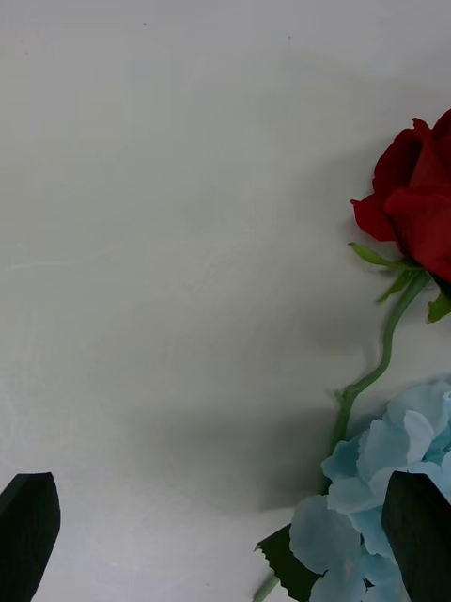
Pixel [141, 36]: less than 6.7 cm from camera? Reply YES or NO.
NO
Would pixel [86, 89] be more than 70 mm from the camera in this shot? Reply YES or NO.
YES
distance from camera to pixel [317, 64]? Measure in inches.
It's roughly 6.3 in from the lens.
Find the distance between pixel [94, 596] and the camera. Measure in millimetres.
Around 238 mm.
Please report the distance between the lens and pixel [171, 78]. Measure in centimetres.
I'd estimate 15.6 cm.
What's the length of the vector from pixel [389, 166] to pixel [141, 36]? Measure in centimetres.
11.8 cm
